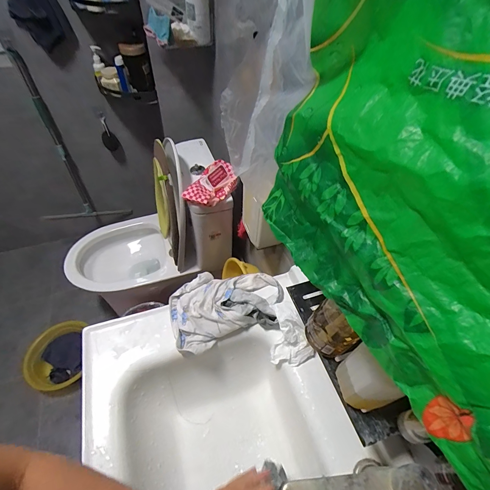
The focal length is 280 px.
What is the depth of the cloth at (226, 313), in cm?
61.2
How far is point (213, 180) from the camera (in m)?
0.891
